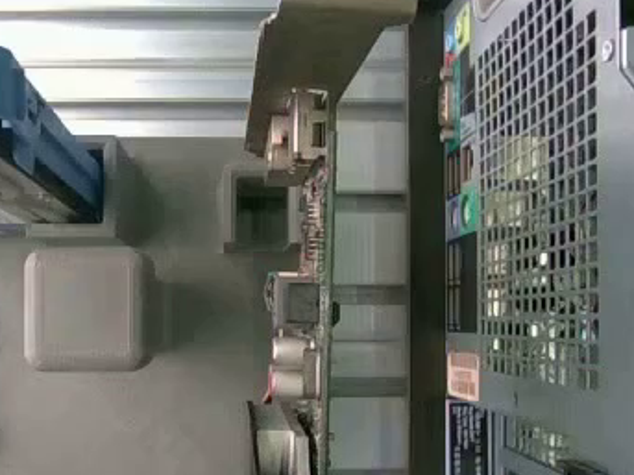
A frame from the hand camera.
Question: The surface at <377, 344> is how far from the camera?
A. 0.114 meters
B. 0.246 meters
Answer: B. 0.246 meters

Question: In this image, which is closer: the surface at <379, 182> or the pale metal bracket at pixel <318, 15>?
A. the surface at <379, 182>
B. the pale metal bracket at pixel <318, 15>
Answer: B. the pale metal bracket at pixel <318, 15>

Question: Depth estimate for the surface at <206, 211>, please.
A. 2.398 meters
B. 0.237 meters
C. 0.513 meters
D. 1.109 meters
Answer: B. 0.237 meters

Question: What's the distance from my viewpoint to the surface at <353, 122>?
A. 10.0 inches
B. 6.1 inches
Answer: A. 10.0 inches

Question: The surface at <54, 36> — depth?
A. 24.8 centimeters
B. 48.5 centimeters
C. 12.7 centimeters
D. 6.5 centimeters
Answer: A. 24.8 centimeters

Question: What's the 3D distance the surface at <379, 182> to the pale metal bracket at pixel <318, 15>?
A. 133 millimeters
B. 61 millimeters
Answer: A. 133 millimeters

